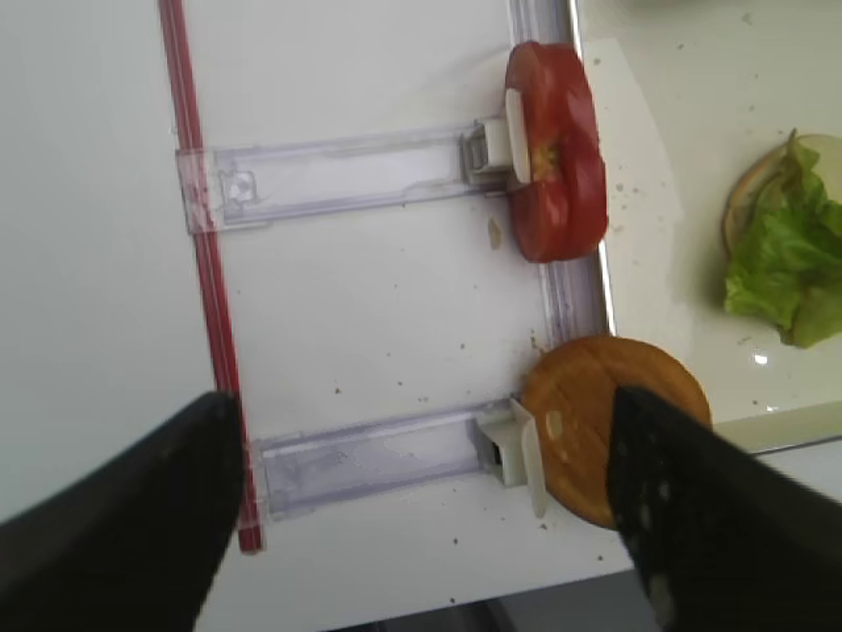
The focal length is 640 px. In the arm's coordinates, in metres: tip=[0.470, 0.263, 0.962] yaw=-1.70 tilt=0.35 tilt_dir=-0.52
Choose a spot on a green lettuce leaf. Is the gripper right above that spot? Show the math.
Green lettuce leaf: at (790, 257)
Where the gripper would land: (365, 319)
Offset right in the image: about 0.190 m
Offset up in the image: about 0.031 m
Image right, in the arm's axes = (cos(yaw), sin(yaw)) = (cos(-1.70), sin(-1.70)) = (-0.129, -0.992)
Image up, in the arm's axes = (-sin(yaw), cos(yaw)) = (0.992, -0.129)
Move = offset right * image right + offset up * image up = 0.190 * (-0.129, -0.992) + 0.031 * (0.992, -0.129) = (0.006, -0.192) m
Goal = tip + move = (0.470, 0.263) + (0.006, -0.192) = (0.476, 0.071) m
Length of the move = sqrt(0.006^2 + (-0.192)^2) = 0.192 m
Lined up (within 0.02 m)? 0.192 >= 0.02, so no
